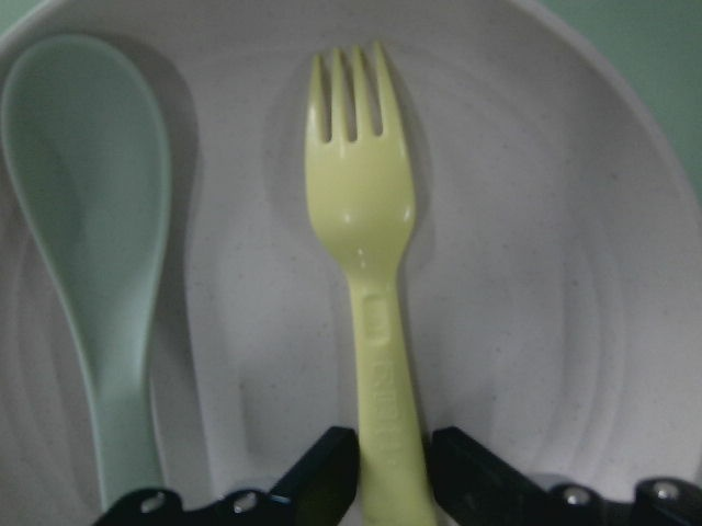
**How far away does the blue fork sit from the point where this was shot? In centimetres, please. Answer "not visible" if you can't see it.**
not visible

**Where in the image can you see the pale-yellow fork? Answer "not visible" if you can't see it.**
(362, 219)

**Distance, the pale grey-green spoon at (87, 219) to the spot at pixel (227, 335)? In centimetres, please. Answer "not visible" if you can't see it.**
4.8

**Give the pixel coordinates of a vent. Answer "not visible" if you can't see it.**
not visible

